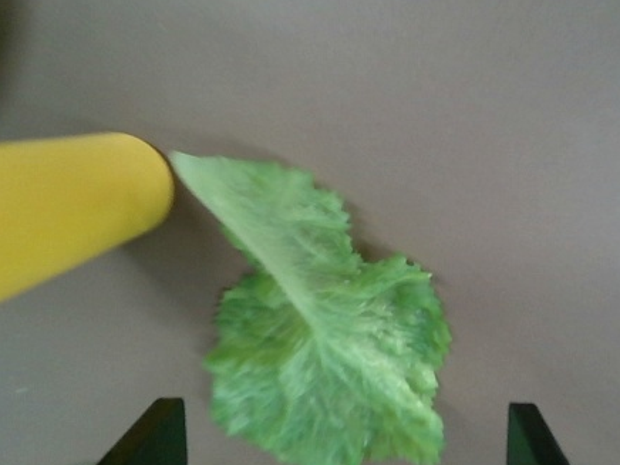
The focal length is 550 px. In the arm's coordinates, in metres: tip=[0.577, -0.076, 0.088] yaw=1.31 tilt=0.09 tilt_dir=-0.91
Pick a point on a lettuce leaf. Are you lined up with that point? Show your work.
Lettuce leaf: at (324, 360)
Where the gripper would land: (370, 315)
Error right in the picture ≈ -0.021 m
Error up in the picture ≈ -0.020 m
Picture right, in the arm's axes = (cos(yaw), sin(yaw)) = (cos(1.31), sin(1.31)) = (0.258, 0.966)
Picture up, in the arm's axes = (-sin(yaw), cos(yaw)) = (-0.966, 0.258)
Move = error right × picture right + error up × picture up = -0.021 × (0.258, 0.966) + (-0.020) × (-0.966, 0.258) = (0.014, -0.025) m
Target = tip + move = (0.577, -0.076) + (0.014, -0.025) = (0.591, -0.101) m
Distance to move = √(0.014² + (-0.025)²) = 0.029 m
Lined up (within 0.02 m)? 0.029 ≥ 0.02, so no
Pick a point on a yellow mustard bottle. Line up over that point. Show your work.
Yellow mustard bottle: at (22, 211)
Where the gripper would land: (370, 315)
Error right in the picture ≈ -0.091 m
Error up in the picture ≈ 0.063 m
Picture right, in the arm's axes = (cos(yaw), sin(yaw)) = (cos(1.31), sin(1.31)) = (0.258, 0.966)
Picture up, in the arm's axes = (-sin(yaw), cos(yaw)) = (-0.966, 0.258)
Move = error right × picture right + error up × picture up = -0.091 × (0.258, 0.966) + 0.063 × (-0.966, 0.258) = (-0.084, -0.072) m
Target = tip + move = (0.577, -0.076) + (-0.084, -0.072) = (0.493, -0.148) m
Distance to move = √((-0.084)² + (-0.072)²) = 0.111 m
Lined up already (within 0.02 m)? 0.111 ≥ 0.02, so no
